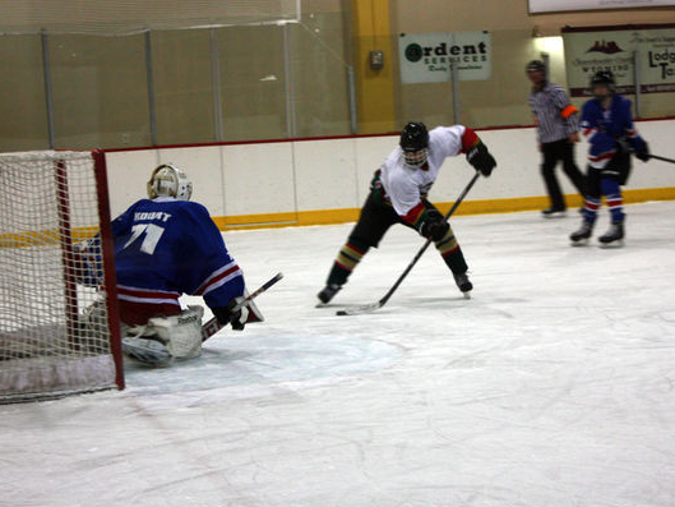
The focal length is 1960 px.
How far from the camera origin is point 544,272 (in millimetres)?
11064

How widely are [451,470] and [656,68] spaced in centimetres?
1510

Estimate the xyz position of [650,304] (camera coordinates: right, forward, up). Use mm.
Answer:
(1390, 8700, -227)

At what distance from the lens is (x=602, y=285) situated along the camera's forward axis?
9.92m

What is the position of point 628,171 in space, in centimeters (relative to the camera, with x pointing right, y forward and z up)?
(191, 1282, 54)

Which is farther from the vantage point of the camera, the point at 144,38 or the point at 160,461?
the point at 144,38

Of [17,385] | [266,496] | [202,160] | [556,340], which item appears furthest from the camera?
[202,160]

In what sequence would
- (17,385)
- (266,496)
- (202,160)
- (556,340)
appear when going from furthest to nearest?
(202,160)
(556,340)
(17,385)
(266,496)

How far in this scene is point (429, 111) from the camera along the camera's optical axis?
18.9 meters

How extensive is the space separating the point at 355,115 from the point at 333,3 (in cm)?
299

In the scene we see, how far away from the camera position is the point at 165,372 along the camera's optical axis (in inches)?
274

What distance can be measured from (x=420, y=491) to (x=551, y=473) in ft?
1.13

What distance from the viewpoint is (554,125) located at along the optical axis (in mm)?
15943

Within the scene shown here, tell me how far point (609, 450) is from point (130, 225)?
2864 millimetres

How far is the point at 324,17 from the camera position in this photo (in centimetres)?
2002

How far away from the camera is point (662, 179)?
18926 millimetres

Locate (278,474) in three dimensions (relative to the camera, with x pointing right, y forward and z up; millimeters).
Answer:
(-139, 4621, -522)

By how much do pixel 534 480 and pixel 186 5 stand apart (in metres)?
15.9

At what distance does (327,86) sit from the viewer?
18.6m

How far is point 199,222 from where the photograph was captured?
23.2 feet

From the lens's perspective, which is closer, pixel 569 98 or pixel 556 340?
pixel 556 340

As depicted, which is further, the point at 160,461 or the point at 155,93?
the point at 155,93

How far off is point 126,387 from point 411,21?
49.7 ft
